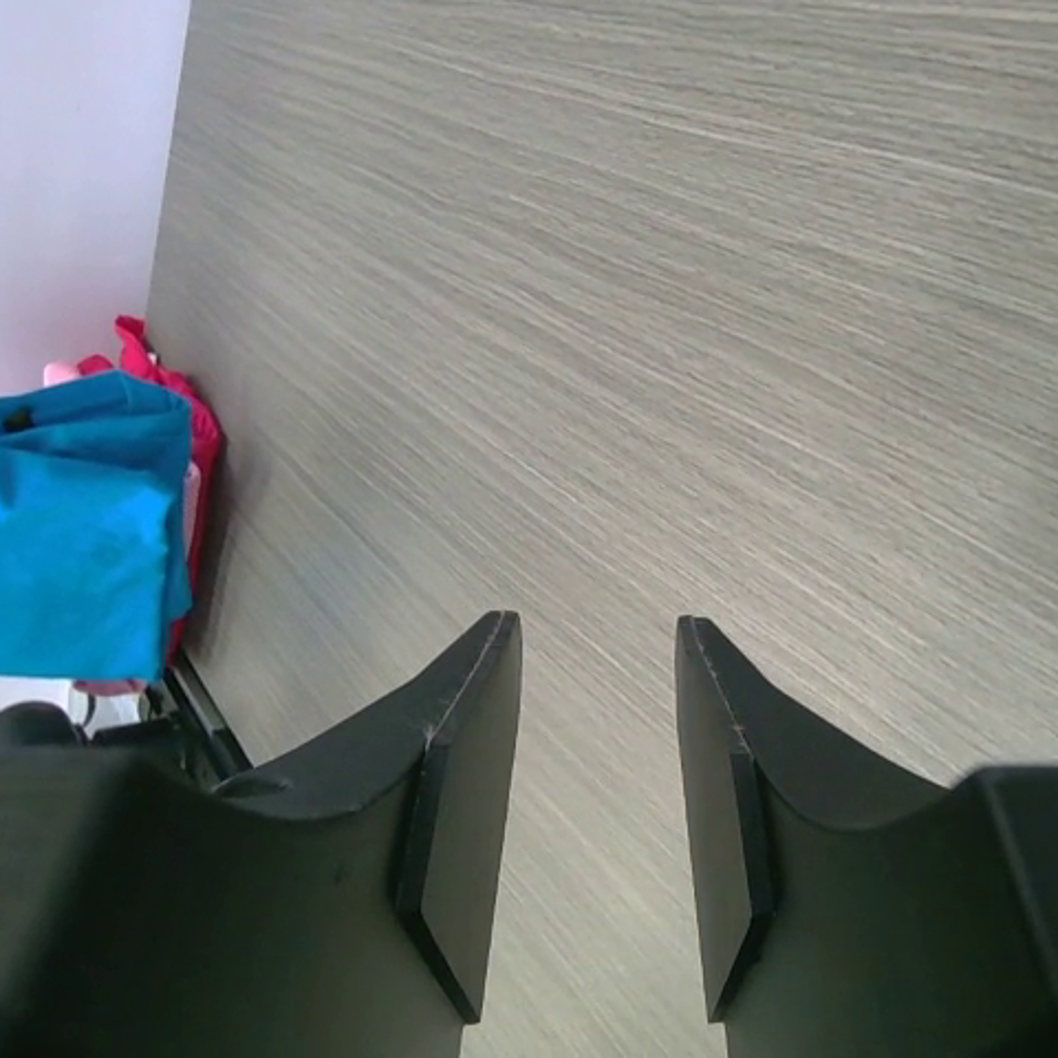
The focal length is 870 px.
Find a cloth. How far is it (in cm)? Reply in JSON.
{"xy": [45, 571], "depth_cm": 55.0}
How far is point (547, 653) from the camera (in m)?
0.400
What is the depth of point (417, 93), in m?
0.456
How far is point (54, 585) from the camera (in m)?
0.559
